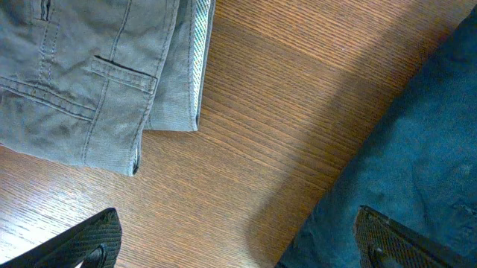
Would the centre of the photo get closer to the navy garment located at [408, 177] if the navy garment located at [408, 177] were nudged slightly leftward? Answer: yes
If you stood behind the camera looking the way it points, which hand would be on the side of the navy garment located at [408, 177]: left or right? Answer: right
